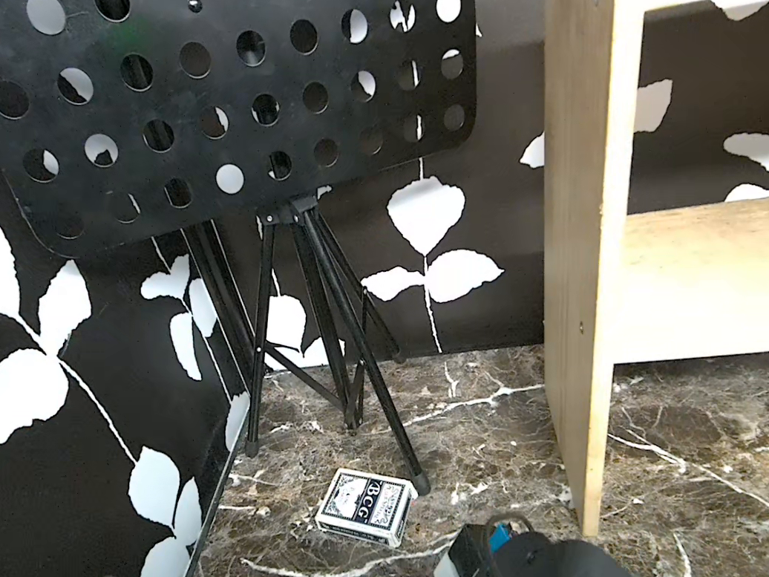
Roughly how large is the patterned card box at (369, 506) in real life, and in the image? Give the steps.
True size ≈ 9.3 cm
Edges: (325, 495), (406, 515)
Apparent size = √((406 − 325)² + (515 − 495)²) = 83 px
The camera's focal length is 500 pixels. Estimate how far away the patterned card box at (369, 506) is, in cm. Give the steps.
Distance = focal length × true size / apparent size = 500 × 9.3 / 83 = 56.0 cm
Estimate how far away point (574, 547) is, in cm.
19.8
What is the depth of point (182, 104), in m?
0.385
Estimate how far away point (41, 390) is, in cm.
42.7
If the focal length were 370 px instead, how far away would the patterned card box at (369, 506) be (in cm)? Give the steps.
Distance = focal length × true size / apparent size = 370 × 9.3 / 83 = 41.5 cm
